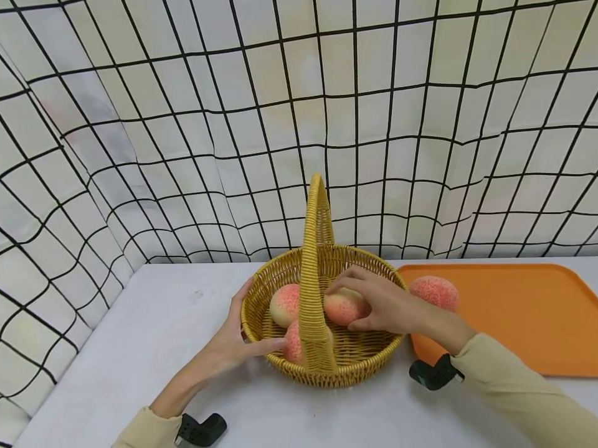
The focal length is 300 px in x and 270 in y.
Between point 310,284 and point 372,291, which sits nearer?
point 310,284

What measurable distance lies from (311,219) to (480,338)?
232 mm

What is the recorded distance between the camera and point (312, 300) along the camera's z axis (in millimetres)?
282

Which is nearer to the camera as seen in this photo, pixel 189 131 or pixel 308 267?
pixel 308 267

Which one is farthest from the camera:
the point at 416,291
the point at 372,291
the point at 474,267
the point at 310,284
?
the point at 474,267

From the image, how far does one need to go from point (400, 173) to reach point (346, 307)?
272 millimetres

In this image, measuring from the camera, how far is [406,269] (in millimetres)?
561

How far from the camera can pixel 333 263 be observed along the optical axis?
22.27 inches

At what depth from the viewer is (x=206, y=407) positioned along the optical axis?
1.359 ft

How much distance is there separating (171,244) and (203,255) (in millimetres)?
76

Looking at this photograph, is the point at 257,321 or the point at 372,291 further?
the point at 257,321

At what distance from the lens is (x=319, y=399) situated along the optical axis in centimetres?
41.2

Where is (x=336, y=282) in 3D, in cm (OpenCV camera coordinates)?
(5.6, 9.7, 45.3)

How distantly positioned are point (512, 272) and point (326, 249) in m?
0.339

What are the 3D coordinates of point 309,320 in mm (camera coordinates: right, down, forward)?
(10, 101, 287)

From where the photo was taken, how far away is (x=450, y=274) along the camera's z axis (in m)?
0.557

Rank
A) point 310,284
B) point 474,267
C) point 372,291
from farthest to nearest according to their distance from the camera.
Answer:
point 474,267
point 372,291
point 310,284

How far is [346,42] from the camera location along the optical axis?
402 millimetres

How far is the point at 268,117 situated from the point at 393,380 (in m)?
0.468

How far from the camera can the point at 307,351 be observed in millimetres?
323

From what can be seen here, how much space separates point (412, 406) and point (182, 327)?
1.237ft

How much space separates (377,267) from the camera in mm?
515

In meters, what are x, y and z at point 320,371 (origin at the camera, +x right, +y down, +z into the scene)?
(0.024, 0.191, 0.354)
